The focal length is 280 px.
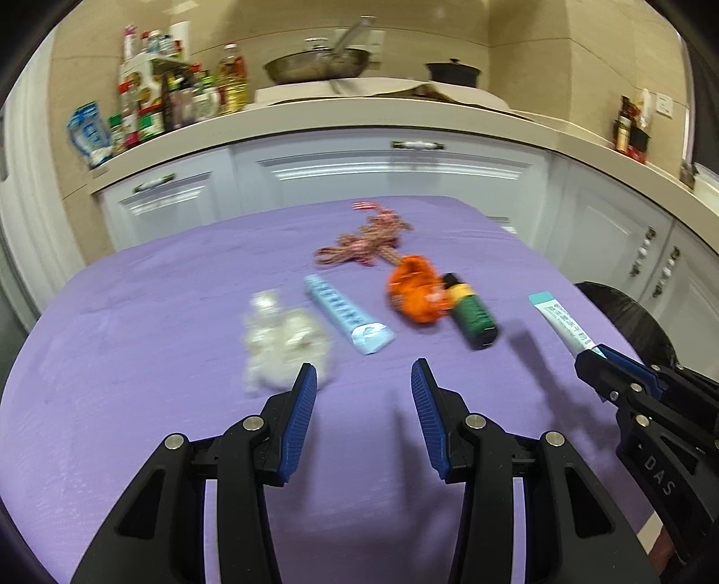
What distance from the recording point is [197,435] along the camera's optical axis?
0.442ft

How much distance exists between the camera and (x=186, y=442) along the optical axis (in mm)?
63

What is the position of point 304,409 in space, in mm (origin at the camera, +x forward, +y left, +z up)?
(97, 23, -41)

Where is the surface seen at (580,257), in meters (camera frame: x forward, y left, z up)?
(0.547, -0.565, 0.118)

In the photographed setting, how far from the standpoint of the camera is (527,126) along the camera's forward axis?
0.48 metres

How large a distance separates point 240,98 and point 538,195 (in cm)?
93.6

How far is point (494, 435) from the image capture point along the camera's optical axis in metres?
0.07

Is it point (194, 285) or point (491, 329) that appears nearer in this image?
point (491, 329)

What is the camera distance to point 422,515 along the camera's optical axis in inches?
4.18

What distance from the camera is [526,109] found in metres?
0.69

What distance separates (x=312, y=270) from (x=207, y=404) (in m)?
0.16

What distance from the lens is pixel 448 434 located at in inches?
2.80

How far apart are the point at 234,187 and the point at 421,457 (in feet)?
1.95

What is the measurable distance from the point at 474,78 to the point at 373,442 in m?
0.98

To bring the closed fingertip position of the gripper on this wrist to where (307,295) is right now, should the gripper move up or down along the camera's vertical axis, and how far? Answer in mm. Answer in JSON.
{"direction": "up", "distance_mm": 40}

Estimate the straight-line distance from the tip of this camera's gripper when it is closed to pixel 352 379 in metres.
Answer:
0.05

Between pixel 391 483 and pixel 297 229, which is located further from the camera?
pixel 297 229

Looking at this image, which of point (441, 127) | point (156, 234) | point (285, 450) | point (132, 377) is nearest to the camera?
point (285, 450)

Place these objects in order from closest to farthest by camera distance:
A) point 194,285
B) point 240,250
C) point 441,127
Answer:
point 194,285 → point 240,250 → point 441,127

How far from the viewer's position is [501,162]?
0.56 meters

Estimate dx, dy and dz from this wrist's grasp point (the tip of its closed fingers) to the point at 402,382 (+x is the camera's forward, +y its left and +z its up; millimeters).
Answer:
(41, -25, -17)

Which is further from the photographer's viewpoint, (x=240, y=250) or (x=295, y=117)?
(x=295, y=117)

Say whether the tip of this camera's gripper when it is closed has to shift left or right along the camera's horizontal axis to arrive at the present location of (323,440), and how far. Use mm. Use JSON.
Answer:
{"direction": "left", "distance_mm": 23}

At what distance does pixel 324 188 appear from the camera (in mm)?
559

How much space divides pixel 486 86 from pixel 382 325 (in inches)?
49.83

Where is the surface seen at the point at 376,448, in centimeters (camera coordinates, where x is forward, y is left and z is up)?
(13.7, -0.7, -8.1)

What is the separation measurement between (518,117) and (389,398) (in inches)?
28.45
